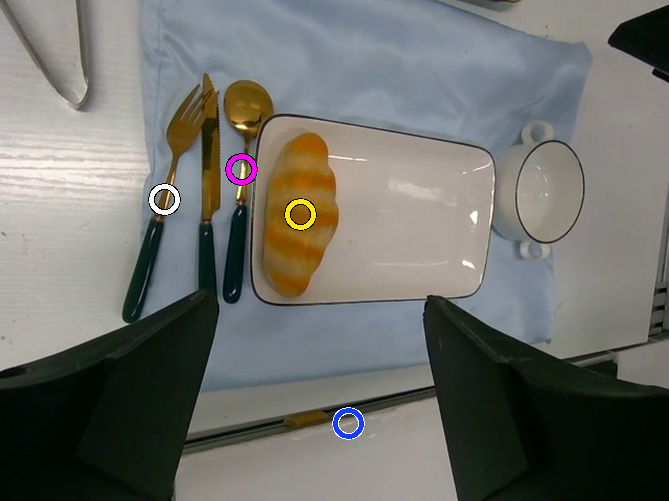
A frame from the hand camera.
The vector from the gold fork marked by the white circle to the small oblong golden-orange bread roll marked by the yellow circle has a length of ten centimetres.
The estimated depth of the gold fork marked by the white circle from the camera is thirty-one centimetres.
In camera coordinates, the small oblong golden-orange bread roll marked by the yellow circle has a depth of thirty-two centimetres.
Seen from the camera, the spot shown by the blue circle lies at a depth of forty-one centimetres.
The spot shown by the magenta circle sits thirty-three centimetres from the camera.
